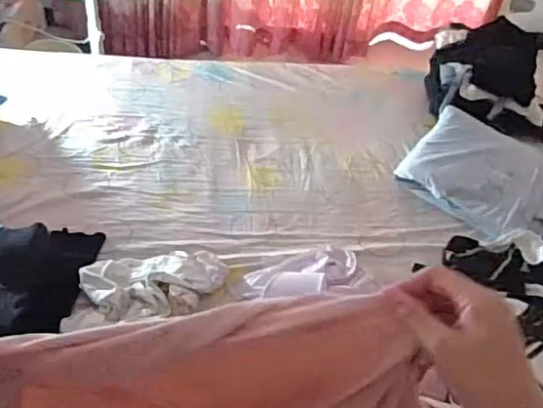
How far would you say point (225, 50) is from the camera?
2.874 meters

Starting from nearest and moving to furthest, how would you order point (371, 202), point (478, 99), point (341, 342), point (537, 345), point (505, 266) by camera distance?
point (341, 342), point (537, 345), point (505, 266), point (371, 202), point (478, 99)

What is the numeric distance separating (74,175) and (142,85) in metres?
0.444

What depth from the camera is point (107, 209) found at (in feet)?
4.661

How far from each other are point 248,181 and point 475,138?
62.7cm

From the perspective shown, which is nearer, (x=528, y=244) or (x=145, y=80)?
(x=528, y=244)

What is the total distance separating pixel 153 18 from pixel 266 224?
1526mm

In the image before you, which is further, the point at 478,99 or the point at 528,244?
the point at 478,99

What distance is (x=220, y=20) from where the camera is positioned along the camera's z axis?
277.0 centimetres

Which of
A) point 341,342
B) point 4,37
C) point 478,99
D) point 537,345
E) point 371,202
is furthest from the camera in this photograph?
point 4,37

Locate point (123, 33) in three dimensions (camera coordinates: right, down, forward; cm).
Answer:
(-67.3, -77.3, 260.8)

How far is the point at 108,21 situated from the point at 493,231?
1870 mm

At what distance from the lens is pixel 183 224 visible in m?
1.424

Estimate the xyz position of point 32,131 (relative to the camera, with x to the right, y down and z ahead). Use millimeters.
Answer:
(-666, -203, 1587)

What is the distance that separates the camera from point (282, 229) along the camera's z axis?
4.797ft

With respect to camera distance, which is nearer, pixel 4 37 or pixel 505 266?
pixel 505 266

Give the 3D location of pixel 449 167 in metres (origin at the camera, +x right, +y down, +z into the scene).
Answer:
(0.464, -0.095, 1.543)

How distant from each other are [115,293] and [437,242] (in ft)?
2.593

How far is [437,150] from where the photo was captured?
1578mm

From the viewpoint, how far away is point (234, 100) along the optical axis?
5.857ft

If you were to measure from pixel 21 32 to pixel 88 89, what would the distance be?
0.619 meters

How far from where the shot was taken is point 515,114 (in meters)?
1.720

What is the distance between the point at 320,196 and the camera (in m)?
1.580
